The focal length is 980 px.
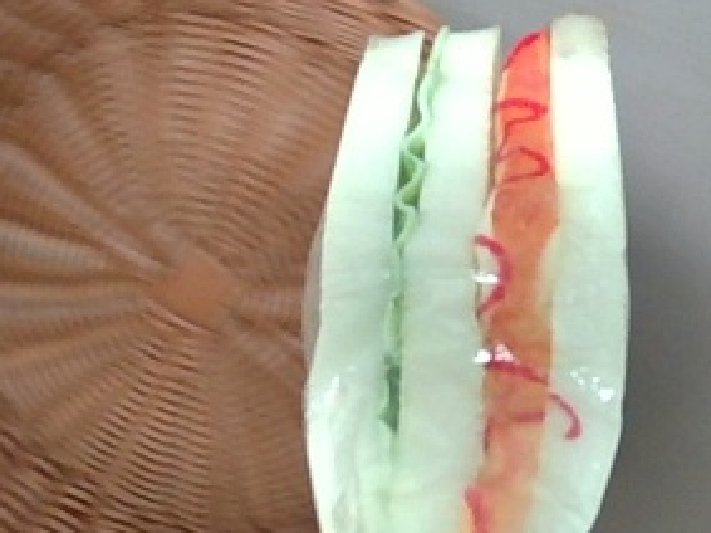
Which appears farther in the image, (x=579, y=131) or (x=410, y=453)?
(x=579, y=131)

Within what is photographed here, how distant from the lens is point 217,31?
39.9 cm

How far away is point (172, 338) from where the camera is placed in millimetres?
423

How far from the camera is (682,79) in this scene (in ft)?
1.205

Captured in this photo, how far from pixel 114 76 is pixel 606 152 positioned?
0.291 meters

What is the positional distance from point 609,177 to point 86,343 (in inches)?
12.54

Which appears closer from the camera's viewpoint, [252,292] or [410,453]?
[410,453]

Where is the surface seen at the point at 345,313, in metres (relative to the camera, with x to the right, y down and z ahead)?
(-0.001, 0.007, 0.154)

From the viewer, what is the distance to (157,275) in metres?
0.421

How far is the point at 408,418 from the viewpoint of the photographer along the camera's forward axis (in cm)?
14.1

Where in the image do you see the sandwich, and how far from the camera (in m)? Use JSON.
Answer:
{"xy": [471, 333], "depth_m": 0.146}

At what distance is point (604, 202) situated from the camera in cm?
15.6

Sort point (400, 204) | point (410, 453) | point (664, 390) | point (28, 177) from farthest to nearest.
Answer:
point (28, 177) > point (664, 390) > point (400, 204) > point (410, 453)

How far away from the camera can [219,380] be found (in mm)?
421

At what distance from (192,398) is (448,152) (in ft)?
0.912

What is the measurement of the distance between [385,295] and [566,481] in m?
0.041

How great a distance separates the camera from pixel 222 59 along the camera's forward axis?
1.309ft

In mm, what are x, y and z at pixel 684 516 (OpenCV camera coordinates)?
(138, 106, 394)
